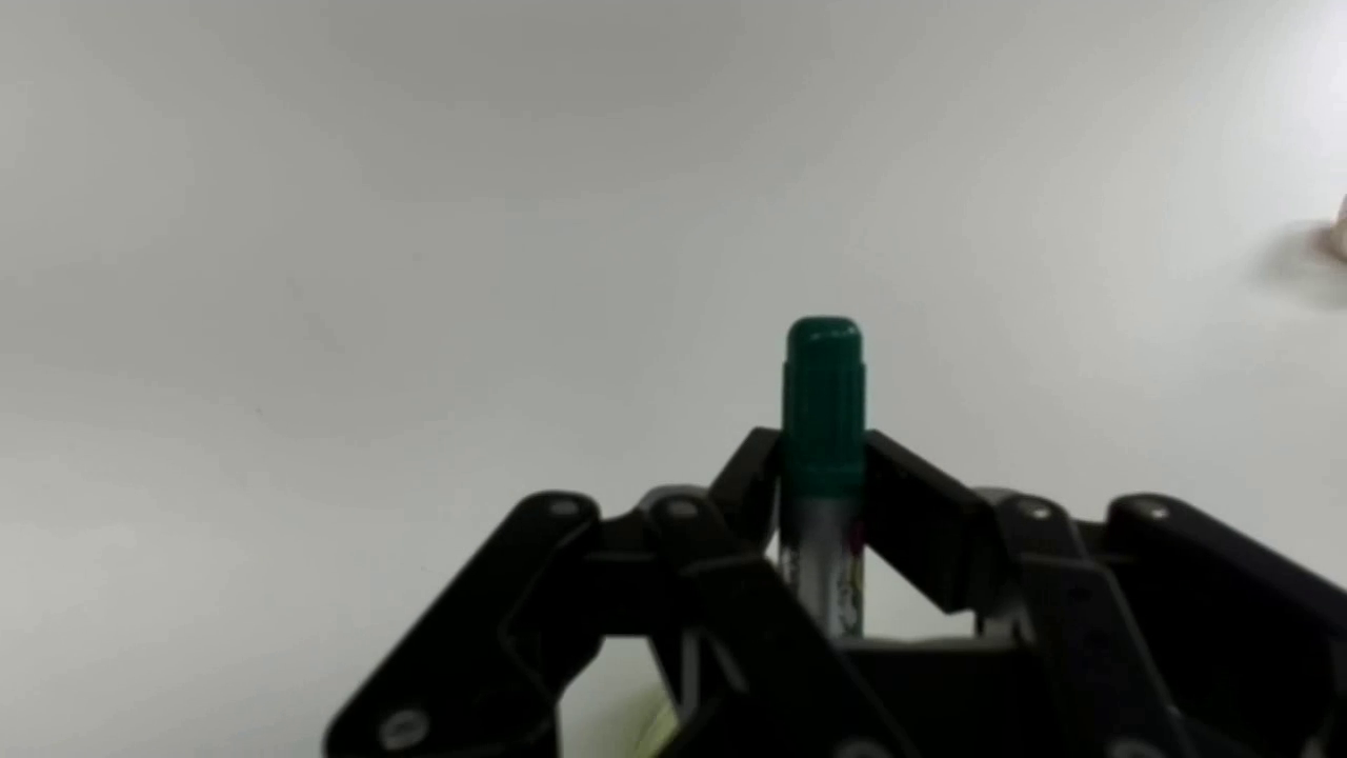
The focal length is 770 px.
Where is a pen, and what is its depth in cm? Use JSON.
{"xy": [824, 421], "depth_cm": 14.8}
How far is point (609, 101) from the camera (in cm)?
32.5
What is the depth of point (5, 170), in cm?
28.8
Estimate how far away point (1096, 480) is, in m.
0.294
